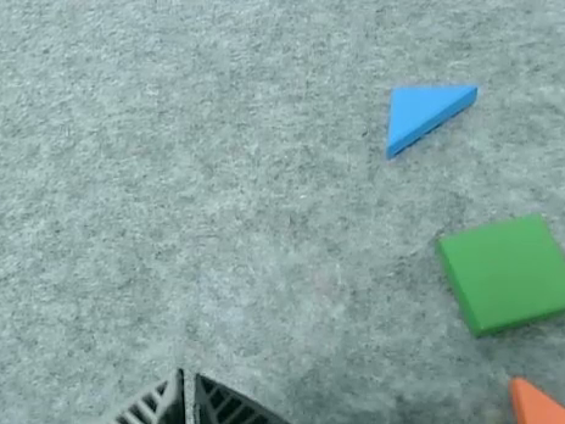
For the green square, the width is 3.7 centimetres.
